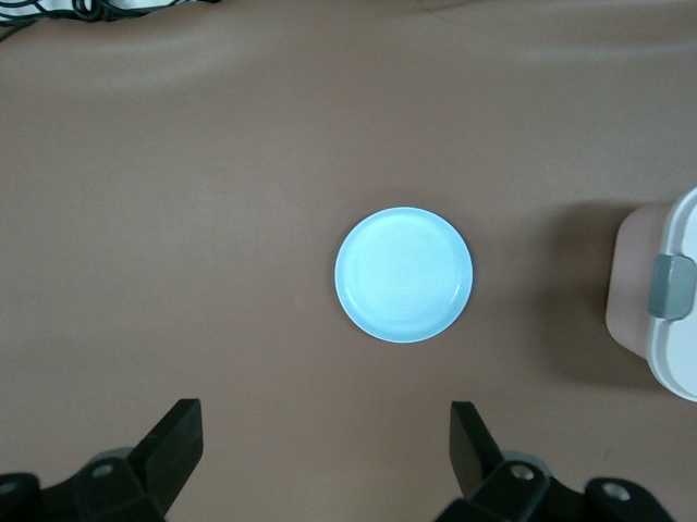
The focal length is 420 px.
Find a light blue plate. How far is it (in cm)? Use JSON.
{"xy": [403, 274], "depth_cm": 58.8}
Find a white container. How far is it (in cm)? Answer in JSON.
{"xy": [651, 314], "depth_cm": 43.8}
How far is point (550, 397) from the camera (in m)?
0.599
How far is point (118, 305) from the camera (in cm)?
61.6
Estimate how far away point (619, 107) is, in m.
0.562
